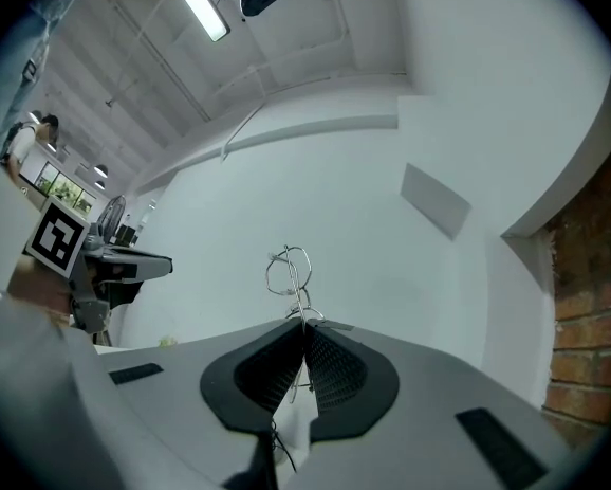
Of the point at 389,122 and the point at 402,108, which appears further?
the point at 389,122

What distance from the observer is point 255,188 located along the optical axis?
769 mm

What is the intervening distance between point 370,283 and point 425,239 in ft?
0.696

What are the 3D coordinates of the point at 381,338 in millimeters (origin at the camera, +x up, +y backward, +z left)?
(-51, -77, -41)

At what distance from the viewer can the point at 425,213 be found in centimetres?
42.7

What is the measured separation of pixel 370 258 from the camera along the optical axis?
446 millimetres

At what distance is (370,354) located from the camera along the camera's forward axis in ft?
0.205

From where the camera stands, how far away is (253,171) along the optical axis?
33.57 inches

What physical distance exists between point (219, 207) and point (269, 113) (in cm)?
95.8

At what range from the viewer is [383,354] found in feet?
0.203

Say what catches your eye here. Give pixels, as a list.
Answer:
- glasses [288,270]

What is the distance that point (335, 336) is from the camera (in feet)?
0.267

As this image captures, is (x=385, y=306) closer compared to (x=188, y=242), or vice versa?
(x=385, y=306)

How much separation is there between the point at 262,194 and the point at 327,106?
0.746 meters

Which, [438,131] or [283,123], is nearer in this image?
[438,131]

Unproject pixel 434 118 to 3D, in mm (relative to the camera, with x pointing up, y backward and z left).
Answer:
(470, -399, -486)

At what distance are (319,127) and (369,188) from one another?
1.809 ft

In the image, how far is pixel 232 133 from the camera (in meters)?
1.142
